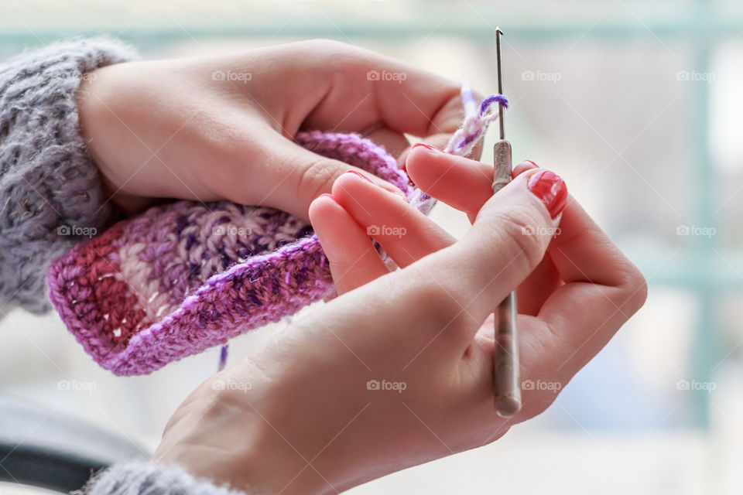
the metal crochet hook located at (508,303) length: 12cm.
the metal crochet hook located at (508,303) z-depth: 31cm.
